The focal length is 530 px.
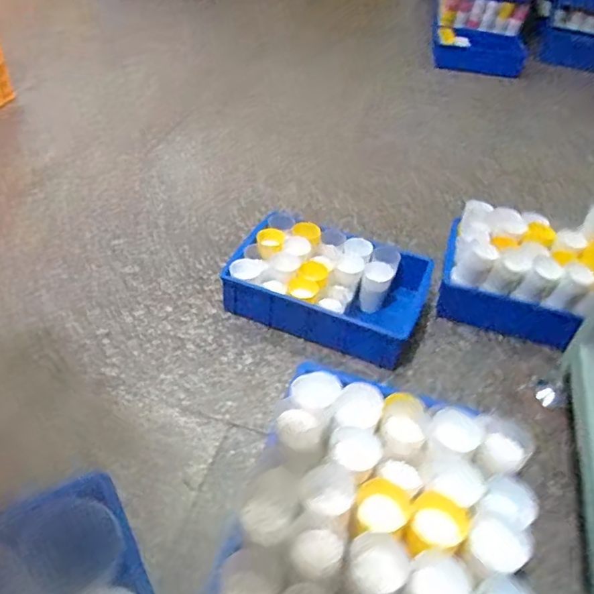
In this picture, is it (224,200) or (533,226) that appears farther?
(224,200)

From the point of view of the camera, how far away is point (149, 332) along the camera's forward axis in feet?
3.454

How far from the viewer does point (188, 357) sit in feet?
3.311

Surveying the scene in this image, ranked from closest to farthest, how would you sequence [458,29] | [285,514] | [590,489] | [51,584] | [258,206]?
[51,584], [285,514], [590,489], [258,206], [458,29]

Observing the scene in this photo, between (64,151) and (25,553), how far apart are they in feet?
4.618

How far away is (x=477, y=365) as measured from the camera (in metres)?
1.036

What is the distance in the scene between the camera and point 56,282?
1.138 metres

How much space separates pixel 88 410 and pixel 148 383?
4.32 inches

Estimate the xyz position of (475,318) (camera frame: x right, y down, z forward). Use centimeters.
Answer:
(38.0, 4.6, 112.1)

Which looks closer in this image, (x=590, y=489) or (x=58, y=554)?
(x=58, y=554)

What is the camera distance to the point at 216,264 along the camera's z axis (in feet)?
3.962

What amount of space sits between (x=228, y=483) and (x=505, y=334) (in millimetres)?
617

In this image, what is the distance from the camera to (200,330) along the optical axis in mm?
1070

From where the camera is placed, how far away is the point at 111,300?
1111 millimetres

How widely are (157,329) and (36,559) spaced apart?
0.739 metres

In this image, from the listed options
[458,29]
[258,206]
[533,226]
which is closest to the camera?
[533,226]

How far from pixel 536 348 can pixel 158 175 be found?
106.5 cm

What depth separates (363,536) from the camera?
1.886 feet

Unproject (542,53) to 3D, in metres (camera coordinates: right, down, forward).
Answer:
(0.955, -0.947, 2.050)

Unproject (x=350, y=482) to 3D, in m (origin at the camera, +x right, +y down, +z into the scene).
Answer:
(0.063, 0.219, 0.622)

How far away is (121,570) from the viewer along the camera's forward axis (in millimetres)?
360

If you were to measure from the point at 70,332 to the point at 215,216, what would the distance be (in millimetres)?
468
